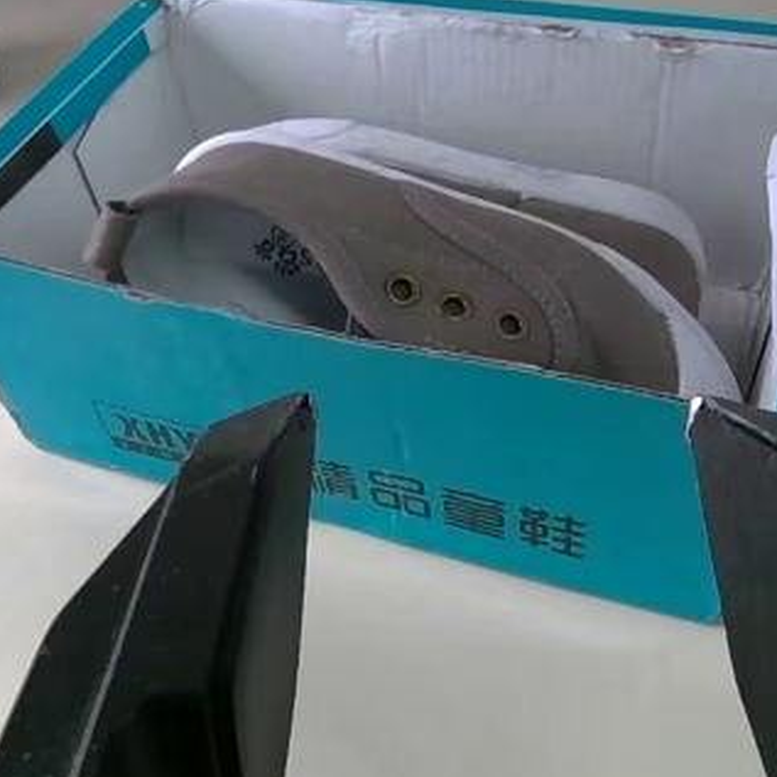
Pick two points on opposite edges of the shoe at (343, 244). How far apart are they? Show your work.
Actual span ~ 13.7 cm
Edge pixels: (137, 198), (699, 326)
Span in pixels = sqrt((699 - 137)**2 + (326 - 198)**2) = 576 px
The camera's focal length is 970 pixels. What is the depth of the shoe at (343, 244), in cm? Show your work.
Distance = focal length * actual span / span in pixels = 970 * 13.7 / 576 = 23.1 cm
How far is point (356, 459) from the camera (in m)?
0.237
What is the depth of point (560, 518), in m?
0.227
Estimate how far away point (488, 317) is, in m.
0.225
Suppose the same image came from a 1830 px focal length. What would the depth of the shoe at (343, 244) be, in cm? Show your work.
Distance = focal length * actual span / span in pixels = 1830 * 13.7 / 576 = 43.5 cm
